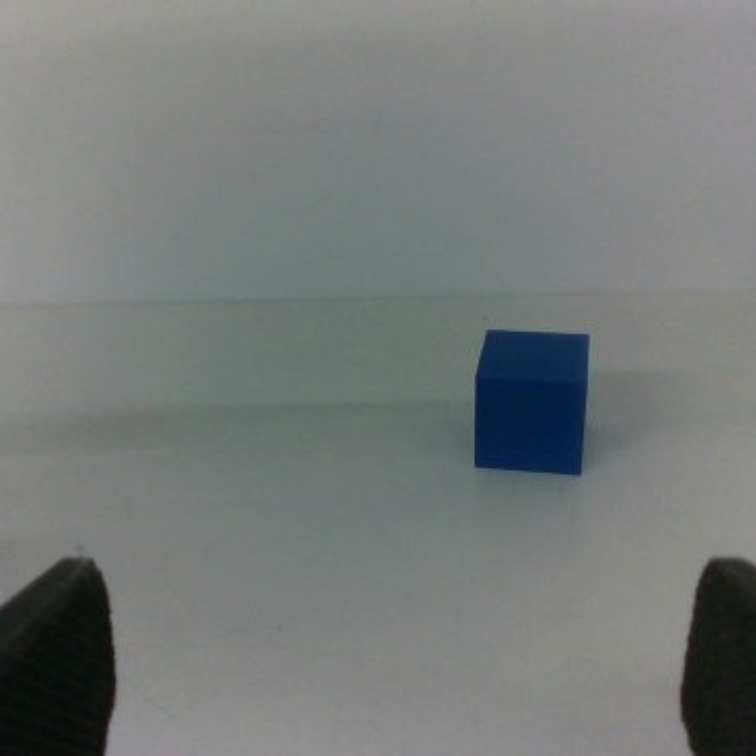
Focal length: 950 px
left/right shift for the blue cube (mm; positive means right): 77
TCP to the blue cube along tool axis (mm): 315
